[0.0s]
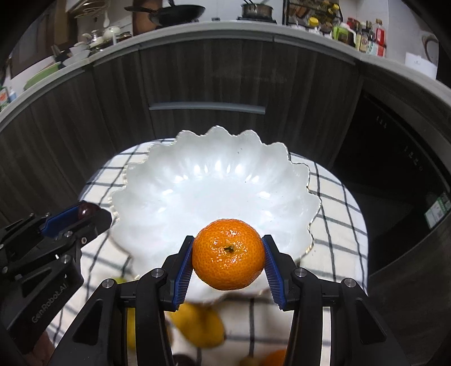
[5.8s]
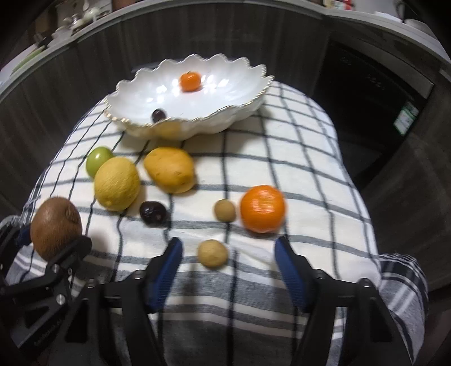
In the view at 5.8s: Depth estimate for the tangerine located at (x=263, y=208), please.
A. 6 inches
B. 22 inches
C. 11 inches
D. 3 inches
A. 6 inches
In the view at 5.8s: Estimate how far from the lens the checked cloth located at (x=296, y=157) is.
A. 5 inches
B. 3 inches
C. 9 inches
C. 9 inches
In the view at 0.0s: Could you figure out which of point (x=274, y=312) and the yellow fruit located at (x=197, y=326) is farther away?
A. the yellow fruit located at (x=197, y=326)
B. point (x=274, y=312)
B. point (x=274, y=312)
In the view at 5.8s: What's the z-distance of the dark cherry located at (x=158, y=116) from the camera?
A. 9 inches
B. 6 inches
A. 9 inches
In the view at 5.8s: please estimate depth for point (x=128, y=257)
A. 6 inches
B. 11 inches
A. 6 inches
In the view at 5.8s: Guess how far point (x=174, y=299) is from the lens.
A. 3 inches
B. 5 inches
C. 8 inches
B. 5 inches
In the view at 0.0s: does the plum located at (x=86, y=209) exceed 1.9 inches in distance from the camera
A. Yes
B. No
A. Yes
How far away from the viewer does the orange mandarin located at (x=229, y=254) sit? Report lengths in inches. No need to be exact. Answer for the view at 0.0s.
4 inches
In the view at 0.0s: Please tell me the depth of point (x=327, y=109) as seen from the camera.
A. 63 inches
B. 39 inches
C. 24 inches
C. 24 inches
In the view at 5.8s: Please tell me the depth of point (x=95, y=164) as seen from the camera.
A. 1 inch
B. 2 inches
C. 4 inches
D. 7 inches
D. 7 inches
